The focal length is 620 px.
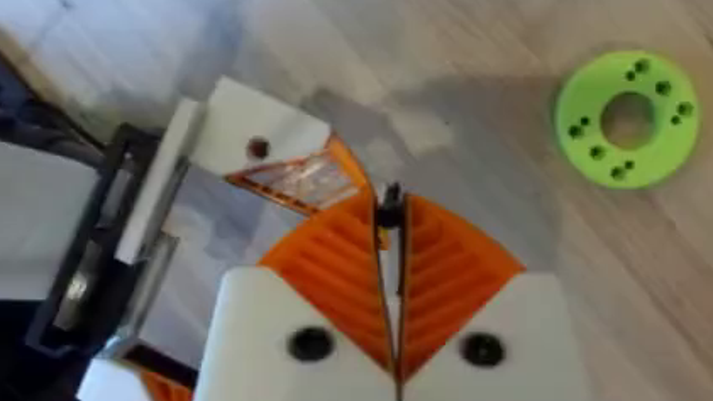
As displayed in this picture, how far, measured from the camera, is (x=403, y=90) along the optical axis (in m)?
0.421

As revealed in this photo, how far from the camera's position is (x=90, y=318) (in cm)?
27.3

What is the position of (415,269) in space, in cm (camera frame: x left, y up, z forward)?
(-1.6, -1.8, 16.4)

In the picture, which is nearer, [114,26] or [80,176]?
[80,176]

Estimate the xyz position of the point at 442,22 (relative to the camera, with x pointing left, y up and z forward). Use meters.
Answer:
(-0.058, 0.120, 0.410)

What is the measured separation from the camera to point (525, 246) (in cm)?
42.9

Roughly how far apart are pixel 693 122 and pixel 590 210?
0.086m

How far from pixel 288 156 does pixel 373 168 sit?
0.576 feet

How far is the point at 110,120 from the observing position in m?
0.452

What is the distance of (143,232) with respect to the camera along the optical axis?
0.828 feet

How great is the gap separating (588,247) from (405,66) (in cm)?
17.8

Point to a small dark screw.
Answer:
(390,212)

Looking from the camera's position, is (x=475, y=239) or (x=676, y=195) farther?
(x=676, y=195)

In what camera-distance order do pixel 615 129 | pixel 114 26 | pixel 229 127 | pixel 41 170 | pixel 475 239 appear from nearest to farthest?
1. pixel 475 239
2. pixel 41 170
3. pixel 229 127
4. pixel 615 129
5. pixel 114 26

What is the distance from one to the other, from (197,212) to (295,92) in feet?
0.374

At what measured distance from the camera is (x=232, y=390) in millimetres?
125

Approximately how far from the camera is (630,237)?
0.418 meters

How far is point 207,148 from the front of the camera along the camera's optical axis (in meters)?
0.263
